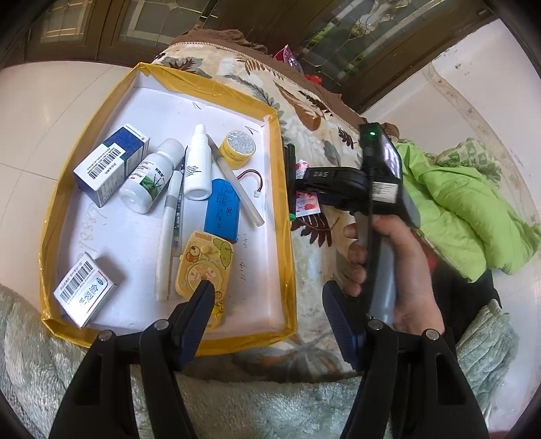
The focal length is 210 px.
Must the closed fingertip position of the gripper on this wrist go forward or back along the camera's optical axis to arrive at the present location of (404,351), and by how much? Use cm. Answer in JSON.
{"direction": "back", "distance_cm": 7.2}

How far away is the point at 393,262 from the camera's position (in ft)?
0.552

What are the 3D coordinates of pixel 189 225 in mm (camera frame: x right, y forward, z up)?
(-76, 191, 2)

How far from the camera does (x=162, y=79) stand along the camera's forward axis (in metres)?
0.200

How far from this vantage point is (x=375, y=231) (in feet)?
0.599

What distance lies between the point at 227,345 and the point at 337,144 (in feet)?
1.469

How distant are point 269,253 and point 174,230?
10.5 cm

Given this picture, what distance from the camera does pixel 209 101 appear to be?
25.1cm

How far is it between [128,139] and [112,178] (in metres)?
0.041

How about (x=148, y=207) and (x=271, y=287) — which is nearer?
(x=148, y=207)

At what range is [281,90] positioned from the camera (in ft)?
1.307

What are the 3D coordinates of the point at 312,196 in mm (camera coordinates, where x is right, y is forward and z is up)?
(65, 307, 47)

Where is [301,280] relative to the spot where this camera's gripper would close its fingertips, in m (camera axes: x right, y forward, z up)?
(0.041, 0.120, -0.031)

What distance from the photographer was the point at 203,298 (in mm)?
94

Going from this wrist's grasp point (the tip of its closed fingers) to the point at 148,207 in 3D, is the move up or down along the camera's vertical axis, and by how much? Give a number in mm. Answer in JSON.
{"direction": "up", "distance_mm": 52}

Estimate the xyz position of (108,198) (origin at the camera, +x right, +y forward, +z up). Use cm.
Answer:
(-14.9, 15.0, 2.7)

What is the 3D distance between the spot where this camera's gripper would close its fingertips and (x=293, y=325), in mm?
76

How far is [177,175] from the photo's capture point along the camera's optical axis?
0.606ft

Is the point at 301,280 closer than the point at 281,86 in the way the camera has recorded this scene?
Yes

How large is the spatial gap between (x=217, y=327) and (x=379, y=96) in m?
1.315

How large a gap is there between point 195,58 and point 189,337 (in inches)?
18.45

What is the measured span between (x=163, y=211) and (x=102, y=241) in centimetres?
6.6

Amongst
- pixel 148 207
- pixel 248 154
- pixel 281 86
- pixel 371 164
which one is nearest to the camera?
pixel 148 207

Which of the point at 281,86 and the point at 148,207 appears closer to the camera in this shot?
the point at 148,207

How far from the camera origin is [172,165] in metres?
0.174

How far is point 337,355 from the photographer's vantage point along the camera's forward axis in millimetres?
187

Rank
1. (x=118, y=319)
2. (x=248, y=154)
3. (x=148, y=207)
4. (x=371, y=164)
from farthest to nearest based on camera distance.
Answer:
(x=248, y=154), (x=371, y=164), (x=148, y=207), (x=118, y=319)
